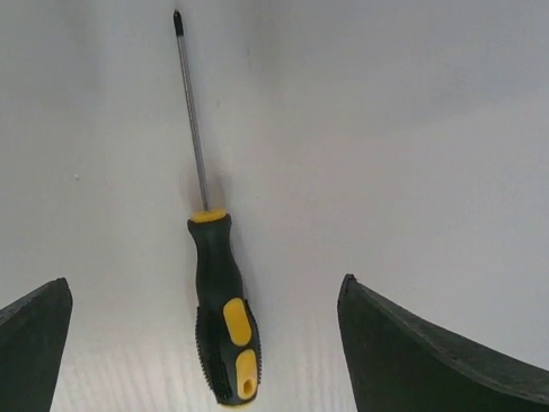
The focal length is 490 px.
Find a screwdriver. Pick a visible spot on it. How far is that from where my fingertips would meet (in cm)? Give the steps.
Where the fingertips would meet: pixel (202, 291), depth ≈ 14.9 cm
Screwdriver: pixel (226, 331), depth ≈ 19.1 cm
Forward = object depth - fingertip depth = 19.1 - 14.9 = 4.2 cm
Right of the fingertips ≈ 0.9 cm
Down from the fingertips ≈ 2.0 cm
Straight-line distance = sqrt(forward^2 + right^2 + down^2) = sqrt(4.2^2 + 0.9^2 + 2.0^2) = 4.7 cm
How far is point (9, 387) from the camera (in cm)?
10.3
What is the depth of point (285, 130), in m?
0.187
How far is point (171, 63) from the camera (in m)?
0.181
